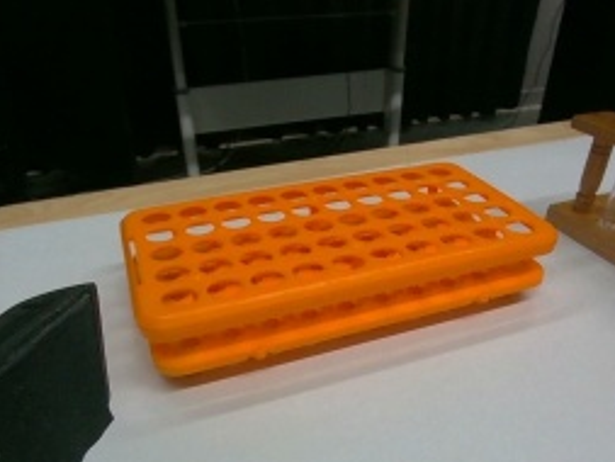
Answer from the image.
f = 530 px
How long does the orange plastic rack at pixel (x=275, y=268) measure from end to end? 0.243 m.
